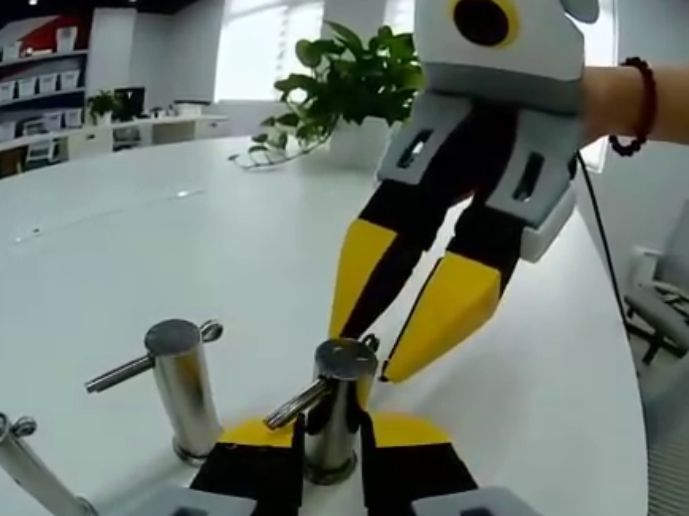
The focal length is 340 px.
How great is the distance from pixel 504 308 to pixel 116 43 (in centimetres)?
583.6

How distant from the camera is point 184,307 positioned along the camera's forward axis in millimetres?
212

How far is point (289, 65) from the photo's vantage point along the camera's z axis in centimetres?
303.4

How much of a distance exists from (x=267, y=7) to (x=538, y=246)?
4156mm

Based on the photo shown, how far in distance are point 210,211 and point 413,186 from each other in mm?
327

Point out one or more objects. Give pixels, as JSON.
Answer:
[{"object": "cotter pin", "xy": [292, 402]}]

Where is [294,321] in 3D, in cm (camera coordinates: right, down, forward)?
(-3.3, 4.2, 21.7)

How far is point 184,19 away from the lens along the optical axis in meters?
3.82

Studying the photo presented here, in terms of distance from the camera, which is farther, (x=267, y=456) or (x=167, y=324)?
(x=167, y=324)

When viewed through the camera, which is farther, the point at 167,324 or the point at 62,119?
the point at 62,119

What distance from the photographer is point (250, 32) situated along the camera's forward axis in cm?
322.4

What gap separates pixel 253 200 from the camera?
0.45 m

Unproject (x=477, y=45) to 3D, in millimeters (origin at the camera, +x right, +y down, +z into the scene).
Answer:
(54, -85, 107)

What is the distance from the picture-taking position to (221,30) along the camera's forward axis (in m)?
3.45

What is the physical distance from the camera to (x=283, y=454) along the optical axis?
7.6 centimetres

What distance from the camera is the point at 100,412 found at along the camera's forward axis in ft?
0.39

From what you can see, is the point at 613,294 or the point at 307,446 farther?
the point at 613,294

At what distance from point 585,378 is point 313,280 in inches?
9.04
